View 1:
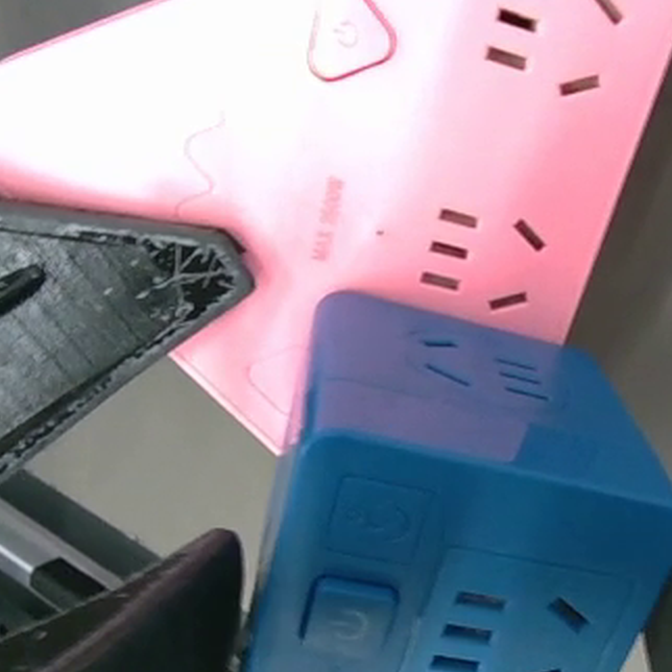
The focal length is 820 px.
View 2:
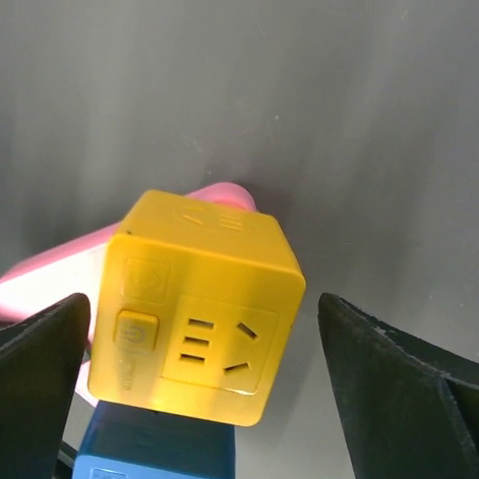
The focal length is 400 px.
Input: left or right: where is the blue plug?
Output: Left.
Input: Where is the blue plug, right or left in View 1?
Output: Right.
